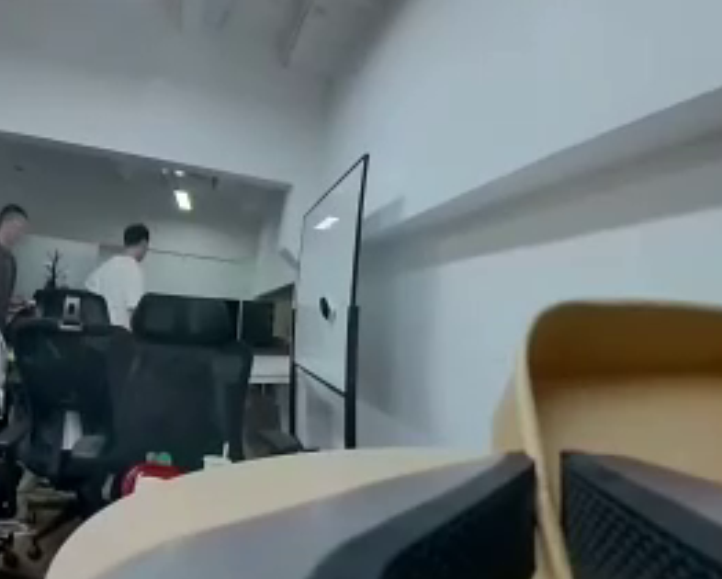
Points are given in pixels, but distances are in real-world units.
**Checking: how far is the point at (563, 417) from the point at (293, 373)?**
~257.8cm.

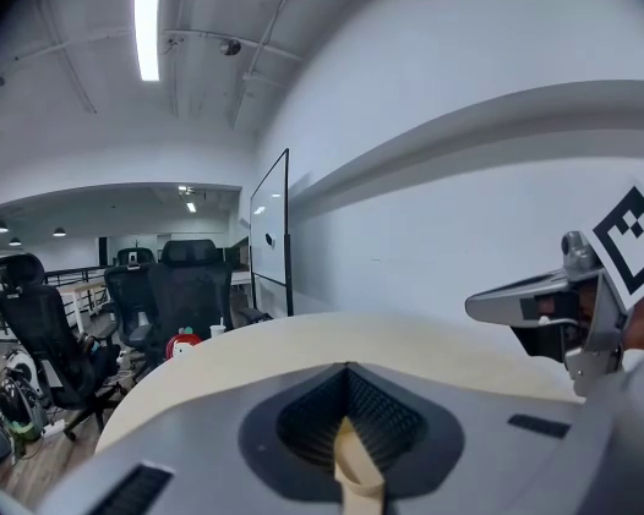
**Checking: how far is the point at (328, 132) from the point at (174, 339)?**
~153.7cm.

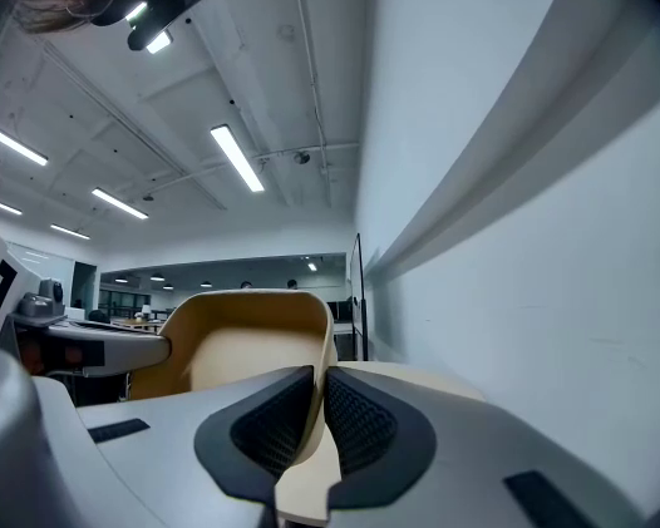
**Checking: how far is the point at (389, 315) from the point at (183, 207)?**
~518.8cm.

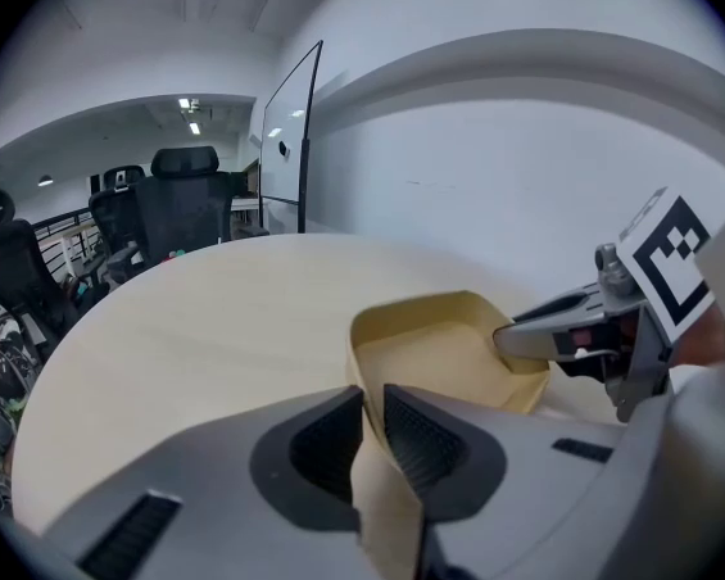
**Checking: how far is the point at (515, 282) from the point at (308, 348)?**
~63.4cm.

